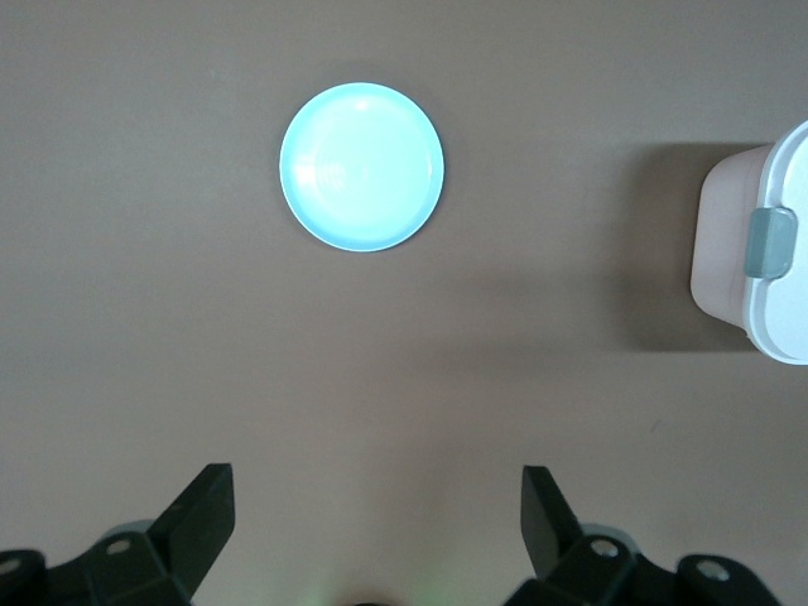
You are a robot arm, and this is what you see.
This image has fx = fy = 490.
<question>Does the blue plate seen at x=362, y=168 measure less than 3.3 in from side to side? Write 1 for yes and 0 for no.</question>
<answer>0</answer>
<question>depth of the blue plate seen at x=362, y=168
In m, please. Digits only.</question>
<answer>0.564</answer>
